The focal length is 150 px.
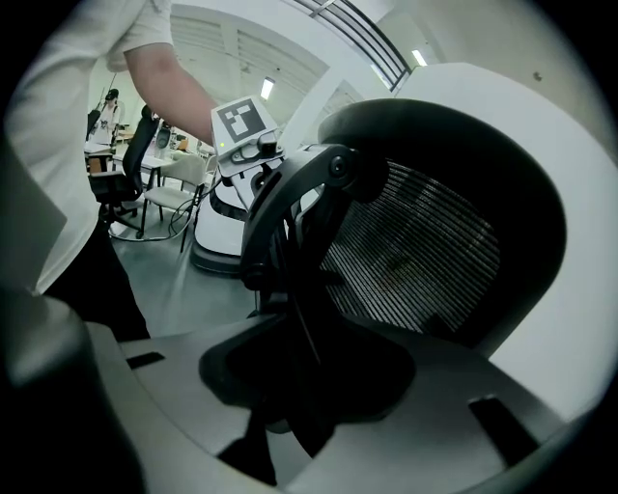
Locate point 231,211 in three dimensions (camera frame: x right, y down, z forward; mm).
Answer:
(-563, -233, 953)

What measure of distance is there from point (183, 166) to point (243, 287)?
4.347 feet

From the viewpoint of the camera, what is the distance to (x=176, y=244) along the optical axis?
113.1cm

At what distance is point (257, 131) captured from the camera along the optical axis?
17.8 cm

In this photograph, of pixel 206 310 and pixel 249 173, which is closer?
pixel 249 173

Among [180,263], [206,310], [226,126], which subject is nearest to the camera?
[226,126]

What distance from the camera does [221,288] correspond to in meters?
1.076

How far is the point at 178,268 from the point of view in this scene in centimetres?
96.6

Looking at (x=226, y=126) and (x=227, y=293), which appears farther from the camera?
(x=227, y=293)

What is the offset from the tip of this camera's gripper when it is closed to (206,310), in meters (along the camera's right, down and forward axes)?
(-0.743, 0.425, 0.760)

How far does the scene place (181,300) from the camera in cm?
79.8

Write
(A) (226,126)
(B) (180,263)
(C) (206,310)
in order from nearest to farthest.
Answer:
(A) (226,126)
(C) (206,310)
(B) (180,263)

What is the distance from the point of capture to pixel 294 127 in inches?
54.52

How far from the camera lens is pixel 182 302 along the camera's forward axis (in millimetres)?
791

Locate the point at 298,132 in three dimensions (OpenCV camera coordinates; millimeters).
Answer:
(-127, -1280, 1421)

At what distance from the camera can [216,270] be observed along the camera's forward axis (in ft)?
3.607

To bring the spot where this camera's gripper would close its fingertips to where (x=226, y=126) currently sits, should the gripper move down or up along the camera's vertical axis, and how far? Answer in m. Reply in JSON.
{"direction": "up", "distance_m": 0.232}

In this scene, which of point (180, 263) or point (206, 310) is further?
point (180, 263)

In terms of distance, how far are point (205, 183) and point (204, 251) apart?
611 millimetres

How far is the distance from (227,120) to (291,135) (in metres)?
1.645

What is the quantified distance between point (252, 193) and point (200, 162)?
1.505 m

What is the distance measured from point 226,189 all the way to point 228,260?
586mm

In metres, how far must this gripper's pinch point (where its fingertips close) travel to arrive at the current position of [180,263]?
1.451

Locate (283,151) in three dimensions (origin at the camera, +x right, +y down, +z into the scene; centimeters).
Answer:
(-4.4, -15.2, 21.4)

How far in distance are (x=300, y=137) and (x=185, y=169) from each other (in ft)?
4.196

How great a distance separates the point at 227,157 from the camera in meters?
0.186
